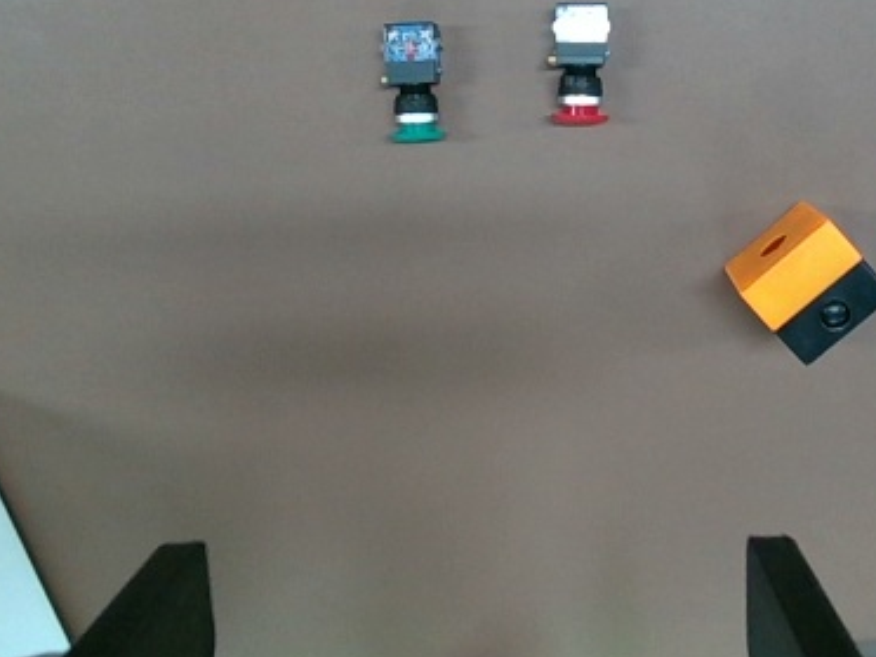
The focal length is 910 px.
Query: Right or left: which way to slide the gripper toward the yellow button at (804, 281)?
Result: right
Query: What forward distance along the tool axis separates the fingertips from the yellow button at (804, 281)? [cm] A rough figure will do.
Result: 40
